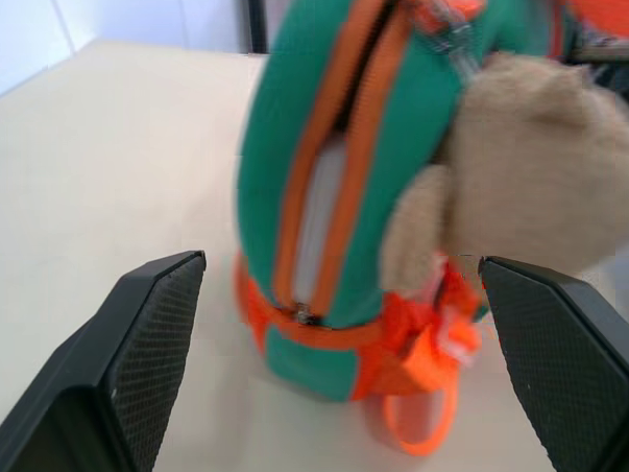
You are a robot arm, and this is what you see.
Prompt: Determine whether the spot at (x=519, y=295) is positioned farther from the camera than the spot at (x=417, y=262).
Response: No

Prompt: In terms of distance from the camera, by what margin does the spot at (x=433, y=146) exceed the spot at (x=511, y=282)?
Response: 0.032 m

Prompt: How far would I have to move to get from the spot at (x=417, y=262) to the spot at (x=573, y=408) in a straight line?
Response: 0.067 m

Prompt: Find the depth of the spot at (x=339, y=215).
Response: 0.131 m

